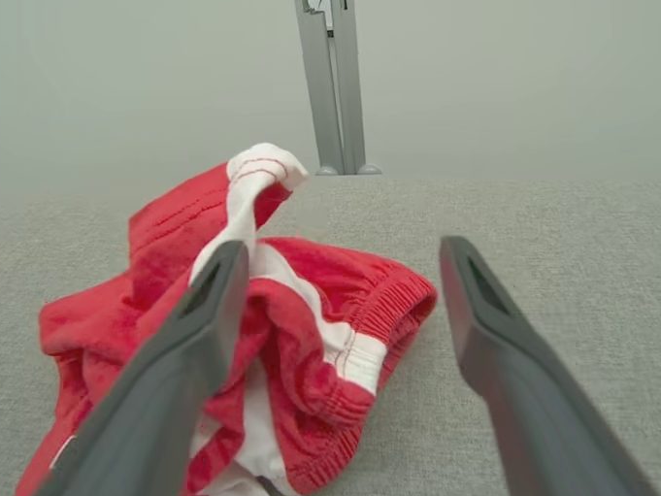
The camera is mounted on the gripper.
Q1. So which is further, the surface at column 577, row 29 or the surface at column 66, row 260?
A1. The surface at column 577, row 29.

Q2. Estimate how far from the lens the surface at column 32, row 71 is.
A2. 744mm.

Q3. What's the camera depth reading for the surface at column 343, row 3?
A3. 612mm.

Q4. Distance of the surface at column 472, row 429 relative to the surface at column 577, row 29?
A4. 564mm.

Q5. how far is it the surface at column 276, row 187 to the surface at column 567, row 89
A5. 600mm.

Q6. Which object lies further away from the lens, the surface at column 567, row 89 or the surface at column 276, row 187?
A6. The surface at column 567, row 89.

